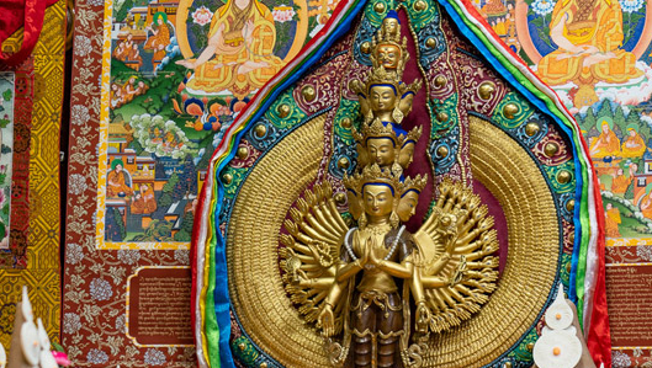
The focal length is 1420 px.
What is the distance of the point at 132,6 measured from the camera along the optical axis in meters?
8.40

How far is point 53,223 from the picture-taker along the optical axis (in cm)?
823

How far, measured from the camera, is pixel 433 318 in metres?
7.21

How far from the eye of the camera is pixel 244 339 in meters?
7.58

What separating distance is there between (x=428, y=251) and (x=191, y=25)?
6.91 feet

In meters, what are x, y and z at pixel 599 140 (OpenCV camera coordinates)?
(1.47, -0.23, 7.60)

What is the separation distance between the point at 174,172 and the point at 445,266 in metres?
1.80

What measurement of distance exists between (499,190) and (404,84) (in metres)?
0.76

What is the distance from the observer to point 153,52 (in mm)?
8332

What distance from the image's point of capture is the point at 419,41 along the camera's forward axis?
7.69 metres

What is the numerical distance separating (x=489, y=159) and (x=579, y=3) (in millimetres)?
1071

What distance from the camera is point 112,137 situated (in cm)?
827

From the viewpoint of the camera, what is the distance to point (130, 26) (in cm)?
838

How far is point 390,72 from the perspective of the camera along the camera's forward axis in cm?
739

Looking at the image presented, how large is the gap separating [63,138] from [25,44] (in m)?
0.58

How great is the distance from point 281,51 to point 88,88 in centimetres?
117

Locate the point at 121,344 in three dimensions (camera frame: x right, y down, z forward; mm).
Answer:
(-1153, 903, 8012)

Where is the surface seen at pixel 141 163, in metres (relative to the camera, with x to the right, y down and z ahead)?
(-1.07, -0.12, 8.22)
